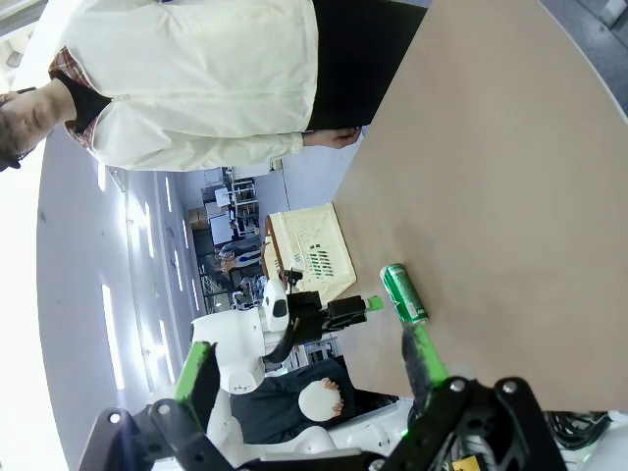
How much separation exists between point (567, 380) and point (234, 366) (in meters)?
0.51

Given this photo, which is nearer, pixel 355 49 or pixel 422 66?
pixel 422 66

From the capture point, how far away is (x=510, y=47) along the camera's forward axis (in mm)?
329

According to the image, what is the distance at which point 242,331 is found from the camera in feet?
1.84

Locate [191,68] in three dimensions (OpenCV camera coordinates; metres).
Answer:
(-0.239, -0.346, 0.601)

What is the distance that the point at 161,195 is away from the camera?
15.854 feet

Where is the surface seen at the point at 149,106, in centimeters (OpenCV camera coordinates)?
(-33.8, -28.5, 63.2)

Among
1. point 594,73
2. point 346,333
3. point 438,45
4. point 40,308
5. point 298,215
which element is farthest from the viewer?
point 40,308

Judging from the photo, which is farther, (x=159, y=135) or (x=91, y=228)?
(x=91, y=228)

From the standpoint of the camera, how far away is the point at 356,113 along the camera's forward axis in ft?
2.71

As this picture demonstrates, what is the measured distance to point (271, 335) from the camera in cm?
57.4

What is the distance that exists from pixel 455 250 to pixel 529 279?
0.513 ft

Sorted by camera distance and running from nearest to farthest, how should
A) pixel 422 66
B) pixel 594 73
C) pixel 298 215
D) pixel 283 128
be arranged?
pixel 594 73
pixel 422 66
pixel 283 128
pixel 298 215

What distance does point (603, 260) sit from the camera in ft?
0.92

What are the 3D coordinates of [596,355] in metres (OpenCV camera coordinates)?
(0.323, 0.126, 0.296)

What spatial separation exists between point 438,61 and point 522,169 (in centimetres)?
21.8

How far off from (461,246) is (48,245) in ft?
9.50

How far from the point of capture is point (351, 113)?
2.692 feet

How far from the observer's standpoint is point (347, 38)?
0.68 metres

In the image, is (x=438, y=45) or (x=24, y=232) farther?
(x=24, y=232)

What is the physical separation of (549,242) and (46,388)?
8.526ft

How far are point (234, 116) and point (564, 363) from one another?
73.4cm

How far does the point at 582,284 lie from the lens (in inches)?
12.26
